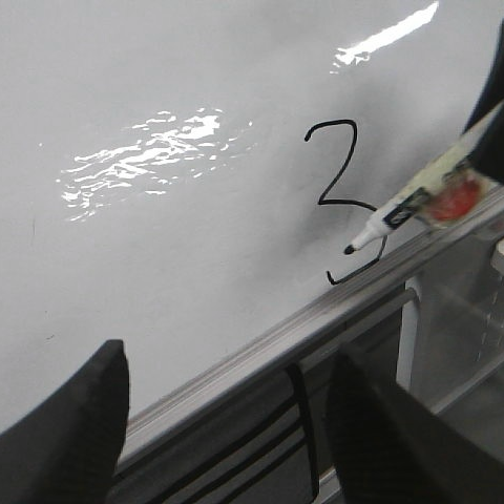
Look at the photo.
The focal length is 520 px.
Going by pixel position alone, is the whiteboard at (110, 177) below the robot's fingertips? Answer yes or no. No.
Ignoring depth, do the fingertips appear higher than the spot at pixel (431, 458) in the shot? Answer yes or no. Yes.
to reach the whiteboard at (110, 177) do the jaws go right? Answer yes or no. No.
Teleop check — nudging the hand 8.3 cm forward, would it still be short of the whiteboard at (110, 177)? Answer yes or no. Yes.
